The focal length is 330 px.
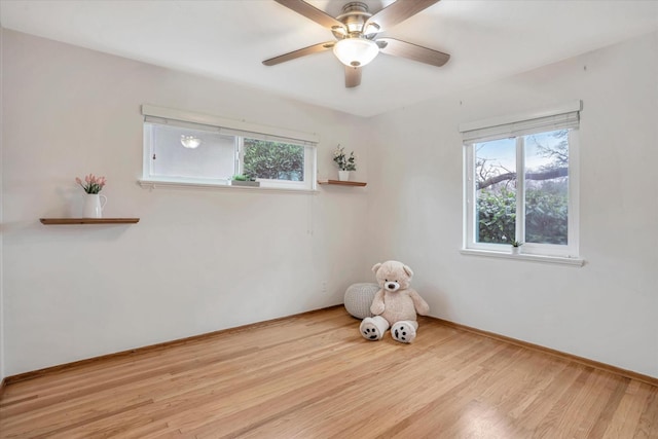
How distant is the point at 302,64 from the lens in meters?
2.77

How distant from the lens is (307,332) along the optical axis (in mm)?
3229

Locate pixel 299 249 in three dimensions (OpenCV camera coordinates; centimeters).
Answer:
(-33, 34, 373)

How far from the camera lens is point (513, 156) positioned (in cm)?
307

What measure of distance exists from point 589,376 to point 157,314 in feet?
11.1

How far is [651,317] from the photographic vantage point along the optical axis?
2.28m

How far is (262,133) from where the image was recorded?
341 centimetres

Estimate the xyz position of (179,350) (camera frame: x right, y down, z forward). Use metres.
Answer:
(-1.28, 1.12, 2.81)

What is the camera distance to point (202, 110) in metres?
3.05

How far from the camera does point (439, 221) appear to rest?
11.6 feet

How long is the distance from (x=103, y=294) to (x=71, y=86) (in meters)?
1.60

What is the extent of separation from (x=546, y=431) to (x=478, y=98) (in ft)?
9.04

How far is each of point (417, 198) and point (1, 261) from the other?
3.62m

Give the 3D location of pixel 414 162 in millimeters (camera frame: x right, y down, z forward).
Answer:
(987, -650, 3789)

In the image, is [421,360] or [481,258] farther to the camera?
[481,258]

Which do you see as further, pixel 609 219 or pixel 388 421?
pixel 609 219

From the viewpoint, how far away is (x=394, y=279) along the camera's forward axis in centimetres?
335

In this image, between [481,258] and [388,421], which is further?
[481,258]

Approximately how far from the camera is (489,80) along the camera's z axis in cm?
311

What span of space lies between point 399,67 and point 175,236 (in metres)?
2.44

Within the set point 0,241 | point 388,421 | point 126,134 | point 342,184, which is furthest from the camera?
point 342,184

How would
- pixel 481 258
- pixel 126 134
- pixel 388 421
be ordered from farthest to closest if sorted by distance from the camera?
pixel 481 258 → pixel 126 134 → pixel 388 421

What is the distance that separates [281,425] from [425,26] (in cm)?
259
